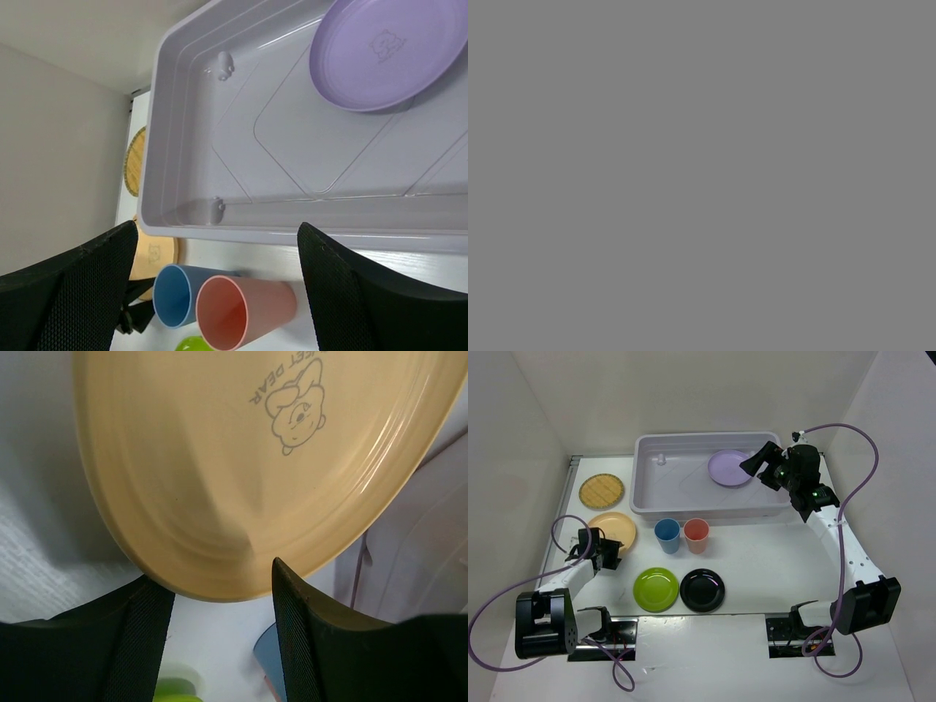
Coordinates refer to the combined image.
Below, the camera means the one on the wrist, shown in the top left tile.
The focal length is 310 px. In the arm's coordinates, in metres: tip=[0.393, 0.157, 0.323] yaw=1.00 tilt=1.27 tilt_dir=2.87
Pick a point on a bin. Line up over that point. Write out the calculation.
Bin: at (285, 143)
Where the gripper would land: (402, 256)
Gap right in the image ≈ -0.144 m
Gap up in the image ≈ 0.181 m
Image right, in the arm's axes = (cos(yaw), sin(yaw)) = (cos(1.00), sin(1.00)) = (0.540, 0.841)
Image up, in the arm's axes = (-sin(yaw), cos(yaw)) = (-0.841, 0.540)
Move = gap right * image right + gap up * image up = -0.144 * (0.540, 0.841) + 0.181 * (-0.841, 0.540) = (-0.230, -0.023) m
New position = tip + move = (0.393, 0.157) + (-0.230, -0.023) = (0.163, 0.134) m
Distance to move = sqrt((-0.230)^2 + (-0.023)^2) = 0.231 m
Lined up before the move (within 0.02 m)? 0.231 >= 0.02, so no
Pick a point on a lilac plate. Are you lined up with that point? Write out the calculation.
Lilac plate: at (388, 52)
Where the gripper would land: (402, 256)
Gap right in the image ≈ 0.023 m (measured in the arm's xy plane; from this camera angle, the point appears left of the landing spot)
Gap up in the image ≈ 0.262 m
Image right, in the arm's axes = (cos(yaw), sin(yaw)) = (cos(1.00), sin(1.00)) = (0.540, 0.841)
Image up, in the arm's axes = (-sin(yaw), cos(yaw)) = (-0.841, 0.540)
Move = gap right * image right + gap up * image up = 0.023 * (0.540, 0.841) + 0.262 * (-0.841, 0.540) = (-0.208, 0.161) m
New position = tip + move = (0.393, 0.157) + (-0.208, 0.161) = (0.185, 0.318) m
Distance to move = sqrt((-0.208)^2 + 0.161^2) = 0.263 m
Lined up (within 0.02 m)? 0.263 >= 0.02, so no
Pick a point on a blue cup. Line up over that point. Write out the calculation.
Blue cup: at (176, 296)
Where the gripper would land: (402, 256)
Gap right in the image ≈ -0.300 m
Gap up in the image ≈ -0.053 m
Image right, in the arm's axes = (cos(yaw), sin(yaw)) = (cos(1.00), sin(1.00)) = (0.540, 0.841)
Image up, in the arm's axes = (-sin(yaw), cos(yaw)) = (-0.841, 0.540)
Move = gap right * image right + gap up * image up = -0.300 * (0.540, 0.841) + (-0.053) * (-0.841, 0.540) = (-0.117, -0.281) m
New position = tip + move = (0.393, 0.157) + (-0.117, -0.281) = (0.276, -0.124) m
Distance to move = sqrt((-0.117)^2 + (-0.281)^2) = 0.304 m
Lined up before the move (within 0.02 m)? 0.304 >= 0.02, so no
